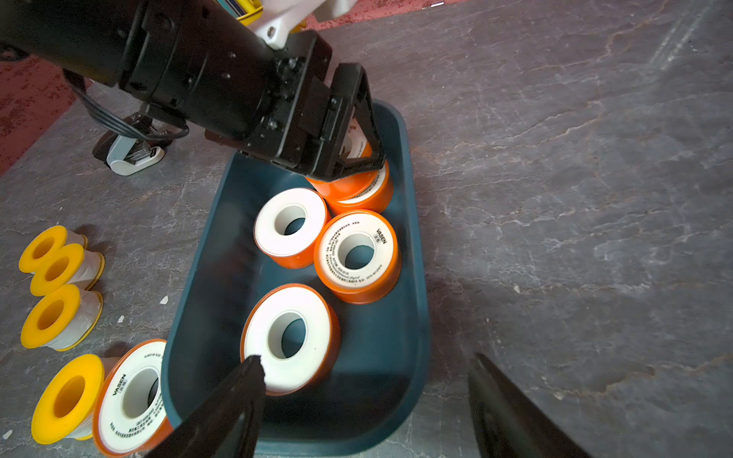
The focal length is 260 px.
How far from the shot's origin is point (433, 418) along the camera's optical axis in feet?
0.553

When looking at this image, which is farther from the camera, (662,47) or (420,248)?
(662,47)

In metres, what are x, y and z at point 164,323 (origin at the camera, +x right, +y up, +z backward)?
(-0.191, -0.090, -0.249)

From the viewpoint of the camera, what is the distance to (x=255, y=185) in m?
0.261

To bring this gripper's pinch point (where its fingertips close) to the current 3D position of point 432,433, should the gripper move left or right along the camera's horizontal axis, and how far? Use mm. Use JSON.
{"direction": "right", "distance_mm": 45}

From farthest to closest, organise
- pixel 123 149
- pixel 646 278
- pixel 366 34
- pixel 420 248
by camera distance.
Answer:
1. pixel 366 34
2. pixel 123 149
3. pixel 646 278
4. pixel 420 248

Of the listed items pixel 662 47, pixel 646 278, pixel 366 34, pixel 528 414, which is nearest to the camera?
pixel 528 414

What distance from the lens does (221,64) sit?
0.123m

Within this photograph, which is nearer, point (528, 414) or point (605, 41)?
point (528, 414)

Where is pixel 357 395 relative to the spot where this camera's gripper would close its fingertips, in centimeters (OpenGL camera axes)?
(-0.3, -6.1, -8.5)

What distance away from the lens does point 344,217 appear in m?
0.224

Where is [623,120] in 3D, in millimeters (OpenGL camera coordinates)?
(248, 92, -242)

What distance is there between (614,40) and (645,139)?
146mm

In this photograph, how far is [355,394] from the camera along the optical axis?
0.181m

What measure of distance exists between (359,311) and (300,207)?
0.341 ft

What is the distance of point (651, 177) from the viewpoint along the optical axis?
21.2 cm

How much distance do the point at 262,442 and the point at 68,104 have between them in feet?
2.885

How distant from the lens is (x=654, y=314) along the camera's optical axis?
16.9 centimetres

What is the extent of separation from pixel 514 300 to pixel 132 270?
1.266ft

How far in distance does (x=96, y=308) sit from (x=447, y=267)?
14.08 inches

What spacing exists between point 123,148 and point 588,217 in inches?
21.35

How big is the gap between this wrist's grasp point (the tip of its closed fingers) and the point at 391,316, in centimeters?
10.9

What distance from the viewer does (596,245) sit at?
0.645ft

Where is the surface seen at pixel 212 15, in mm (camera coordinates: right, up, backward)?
(-69, 90, -118)

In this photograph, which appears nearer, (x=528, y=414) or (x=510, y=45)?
(x=528, y=414)

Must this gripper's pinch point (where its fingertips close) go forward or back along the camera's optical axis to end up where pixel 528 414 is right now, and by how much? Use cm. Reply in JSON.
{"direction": "back", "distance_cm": 2.9}

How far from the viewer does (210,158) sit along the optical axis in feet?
1.180
